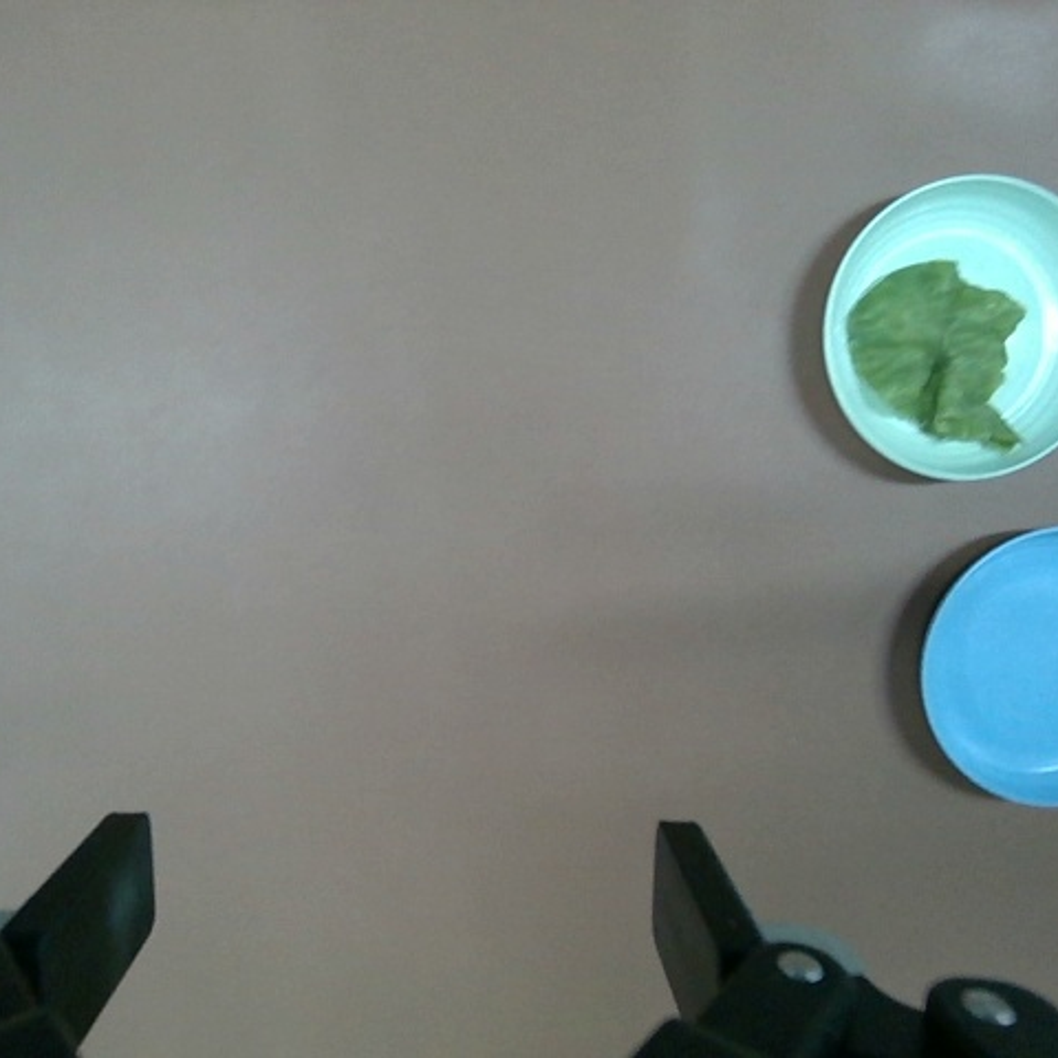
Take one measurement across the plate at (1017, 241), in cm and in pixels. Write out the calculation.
True span ≈ 20.0 cm
Opposite edges: (973, 175), (973, 479)
Span in pixels = 479 - 175 = 304 px
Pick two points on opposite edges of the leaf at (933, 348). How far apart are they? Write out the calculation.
True span ≈ 11.5 cm
Opposite edges: (931, 432), (937, 261)
Span in pixels = sqrt((937 - 931)^2 + (432 - 261)^2) = 171 px
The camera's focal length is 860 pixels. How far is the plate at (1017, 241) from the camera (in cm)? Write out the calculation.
Distance from the camera = focal length * true span / span in pixels = 860 * 20.0 / 304 = 56.6 cm
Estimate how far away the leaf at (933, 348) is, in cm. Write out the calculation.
Distance from the camera = focal length * true span / span in pixels = 860 * 11.5 / 171 = 57.8 cm
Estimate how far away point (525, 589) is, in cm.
59.9
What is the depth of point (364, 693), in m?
0.603
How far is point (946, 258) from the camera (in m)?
0.575
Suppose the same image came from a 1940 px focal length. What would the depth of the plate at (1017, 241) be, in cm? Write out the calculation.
Distance from the camera = focal length * true span / span in pixels = 1940 * 20.0 / 304 = 127.6 cm
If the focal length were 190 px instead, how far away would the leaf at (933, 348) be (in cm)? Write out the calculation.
Distance from the camera = focal length * true span / span in pixels = 190 * 11.5 / 171 = 12.8 cm
